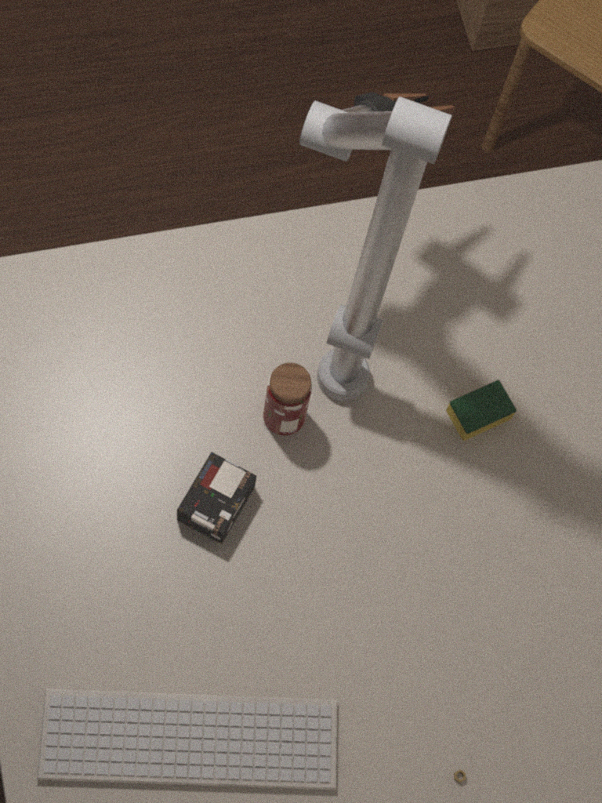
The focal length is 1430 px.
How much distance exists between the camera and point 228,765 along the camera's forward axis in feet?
6.846

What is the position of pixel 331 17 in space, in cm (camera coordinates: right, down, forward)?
(7.6, -94.7, 352.3)

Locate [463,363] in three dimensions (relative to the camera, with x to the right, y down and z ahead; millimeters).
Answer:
(270, -63, 2372)

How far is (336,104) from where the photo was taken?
3430 mm

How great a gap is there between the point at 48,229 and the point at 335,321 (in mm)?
1294

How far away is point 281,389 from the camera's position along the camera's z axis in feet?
7.103

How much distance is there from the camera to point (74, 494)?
2.235 metres

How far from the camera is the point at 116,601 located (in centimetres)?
217.7

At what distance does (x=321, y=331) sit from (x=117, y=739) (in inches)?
29.07

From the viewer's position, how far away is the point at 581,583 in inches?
88.47

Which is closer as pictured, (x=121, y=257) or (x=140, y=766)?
(x=140, y=766)

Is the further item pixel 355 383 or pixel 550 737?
pixel 355 383

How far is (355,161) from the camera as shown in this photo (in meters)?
3.376

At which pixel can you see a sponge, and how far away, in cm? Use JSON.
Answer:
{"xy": [480, 410], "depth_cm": 230.0}

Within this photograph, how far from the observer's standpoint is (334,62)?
347.4 centimetres

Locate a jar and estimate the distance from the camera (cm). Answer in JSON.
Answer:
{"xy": [287, 398], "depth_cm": 216.0}

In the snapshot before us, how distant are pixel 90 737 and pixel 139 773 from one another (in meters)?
0.089

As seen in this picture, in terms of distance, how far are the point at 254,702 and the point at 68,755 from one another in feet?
0.922

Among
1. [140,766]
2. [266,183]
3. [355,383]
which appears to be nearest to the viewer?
[140,766]
